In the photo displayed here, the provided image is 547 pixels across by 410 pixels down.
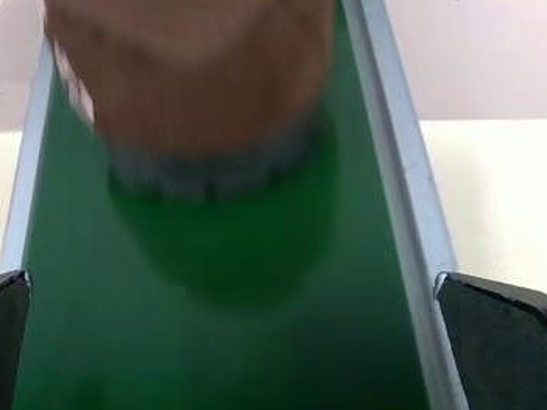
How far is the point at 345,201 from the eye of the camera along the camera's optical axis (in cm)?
13.3

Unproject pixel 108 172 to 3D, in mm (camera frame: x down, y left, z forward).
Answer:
(-8, 39, 142)

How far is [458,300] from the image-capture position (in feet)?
0.333

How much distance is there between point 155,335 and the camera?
0.390 ft

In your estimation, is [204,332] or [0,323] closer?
[0,323]

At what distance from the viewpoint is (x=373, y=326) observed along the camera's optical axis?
0.384ft

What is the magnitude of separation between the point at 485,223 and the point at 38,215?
13.8cm

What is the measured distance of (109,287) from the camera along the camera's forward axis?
0.125 metres

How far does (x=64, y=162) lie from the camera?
149 mm

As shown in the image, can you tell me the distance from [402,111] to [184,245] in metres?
0.064

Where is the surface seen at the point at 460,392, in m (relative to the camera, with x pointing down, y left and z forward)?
(0.031, -0.031, 0.104)

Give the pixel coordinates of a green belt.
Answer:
[217, 402]

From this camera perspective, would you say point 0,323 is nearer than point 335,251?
Yes

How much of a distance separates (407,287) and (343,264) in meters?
0.013

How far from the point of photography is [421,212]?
0.454ft

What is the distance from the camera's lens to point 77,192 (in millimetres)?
142

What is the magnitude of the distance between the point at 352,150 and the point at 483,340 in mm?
61
